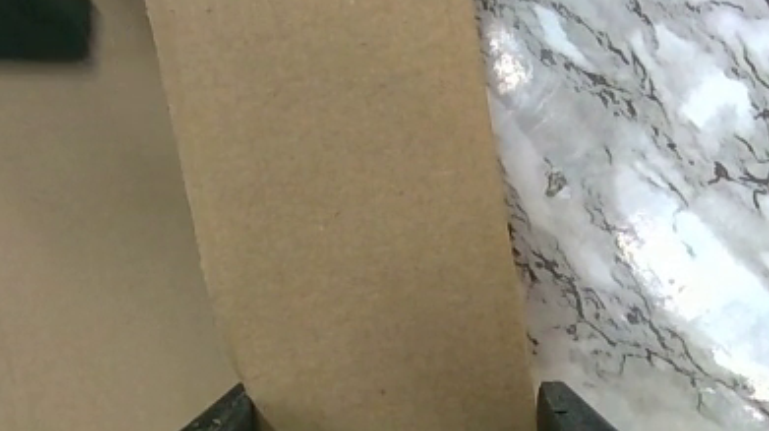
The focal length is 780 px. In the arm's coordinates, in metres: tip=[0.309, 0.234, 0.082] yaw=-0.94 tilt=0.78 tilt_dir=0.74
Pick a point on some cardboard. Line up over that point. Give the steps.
Cardboard: pixel (14, 337)
Spot straight below the gripper: (406, 399)
Error right in the picture ≈ -0.125 m
Error up in the picture ≈ 0.002 m
Picture right, in the arm's axes = (cos(yaw), sin(yaw)) = (cos(-0.94), sin(-0.94)) = (0.590, -0.808)
Picture up, in the arm's axes = (-sin(yaw), cos(yaw)) = (0.808, 0.590)
Move = error right · picture right + error up · picture up = -0.125 · (0.590, -0.808) + 0.002 · (0.808, 0.590) = (-0.072, 0.102) m
New position = tip + move = (0.309, 0.234) + (-0.072, 0.102) = (0.237, 0.336) m
Distance to move = √((-0.072)² + 0.102²) = 0.125 m
Lined up before the move (within 0.02 m)? 0.125 ≥ 0.02, so no
